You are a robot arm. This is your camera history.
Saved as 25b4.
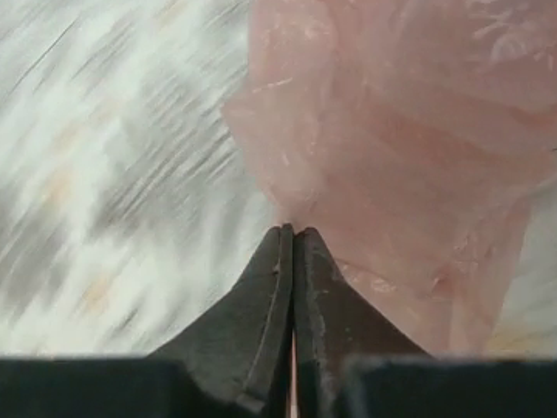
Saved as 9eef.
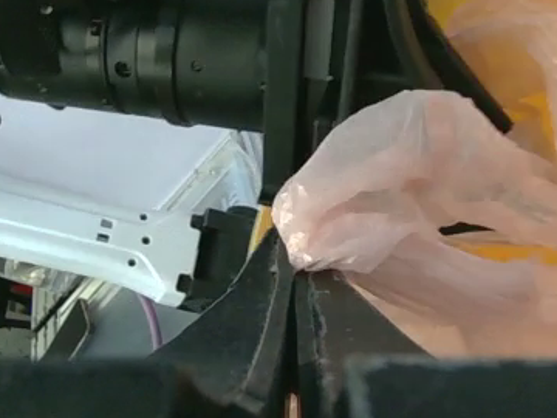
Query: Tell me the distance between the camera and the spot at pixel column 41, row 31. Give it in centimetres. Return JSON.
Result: {"answer_cm": 20.5}
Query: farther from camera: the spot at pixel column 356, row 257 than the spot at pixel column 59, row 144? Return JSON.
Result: {"answer": false}
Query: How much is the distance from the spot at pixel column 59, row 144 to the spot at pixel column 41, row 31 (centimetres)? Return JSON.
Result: {"answer_cm": 61.4}
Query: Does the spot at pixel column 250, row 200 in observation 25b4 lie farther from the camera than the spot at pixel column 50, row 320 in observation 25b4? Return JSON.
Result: {"answer": false}
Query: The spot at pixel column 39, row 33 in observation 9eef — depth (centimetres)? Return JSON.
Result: {"answer_cm": 20.6}
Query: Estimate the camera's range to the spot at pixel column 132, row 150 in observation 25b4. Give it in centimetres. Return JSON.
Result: {"answer_cm": 32.3}
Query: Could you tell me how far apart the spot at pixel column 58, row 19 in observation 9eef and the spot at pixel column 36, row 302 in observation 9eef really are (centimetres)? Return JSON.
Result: {"answer_cm": 99.3}
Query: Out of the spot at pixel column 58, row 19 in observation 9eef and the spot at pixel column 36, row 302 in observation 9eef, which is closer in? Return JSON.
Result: {"answer": "spot at pixel column 58, row 19 in observation 9eef"}
